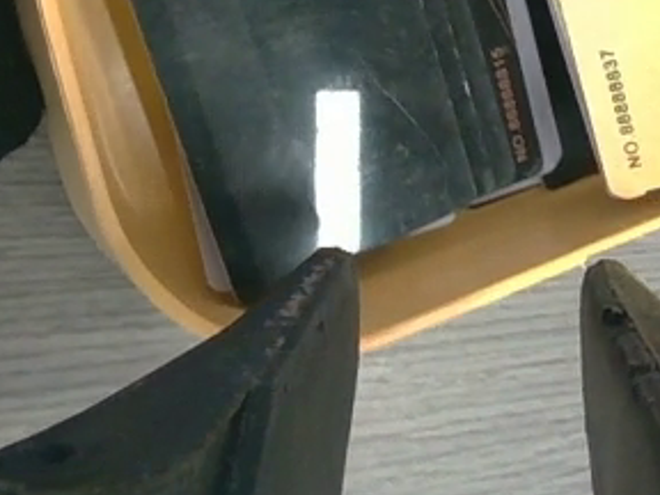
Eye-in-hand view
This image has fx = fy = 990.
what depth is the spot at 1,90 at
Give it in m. ~0.166 m.
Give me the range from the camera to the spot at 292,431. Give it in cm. ~10.0 cm.
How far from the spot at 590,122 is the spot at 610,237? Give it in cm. ~2.3 cm.
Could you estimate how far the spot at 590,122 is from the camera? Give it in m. ~0.185 m.
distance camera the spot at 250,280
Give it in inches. ~7.2 in.
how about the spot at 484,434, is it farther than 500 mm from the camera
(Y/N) N.
